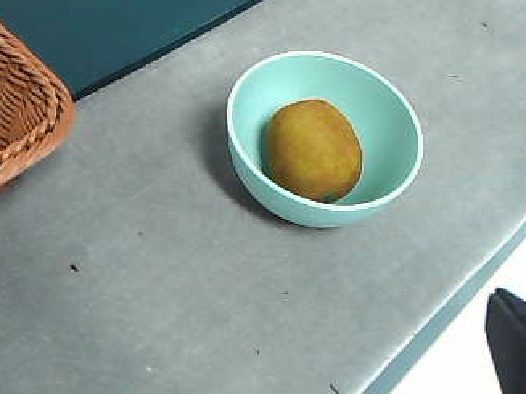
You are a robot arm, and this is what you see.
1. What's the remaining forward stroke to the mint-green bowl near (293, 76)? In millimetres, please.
around 354 mm
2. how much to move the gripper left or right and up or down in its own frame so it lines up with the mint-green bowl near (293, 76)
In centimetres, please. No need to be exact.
right: 4 cm / down: 6 cm
